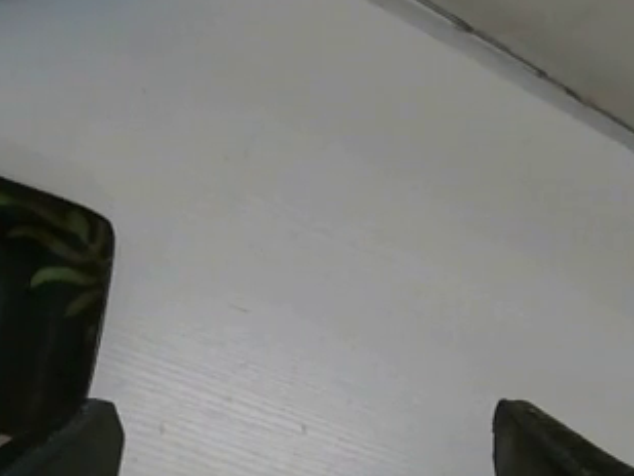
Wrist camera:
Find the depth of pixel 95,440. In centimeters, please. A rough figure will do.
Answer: The camera is 14 cm from pixel 95,440.
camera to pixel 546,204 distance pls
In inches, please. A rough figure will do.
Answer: Estimated at 25 in.
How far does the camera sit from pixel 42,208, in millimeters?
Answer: The depth is 426 mm.
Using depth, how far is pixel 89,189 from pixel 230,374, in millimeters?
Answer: 133 mm
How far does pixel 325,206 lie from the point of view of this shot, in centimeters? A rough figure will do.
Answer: Close to 54 cm.
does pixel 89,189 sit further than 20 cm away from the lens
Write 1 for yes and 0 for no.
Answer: 1
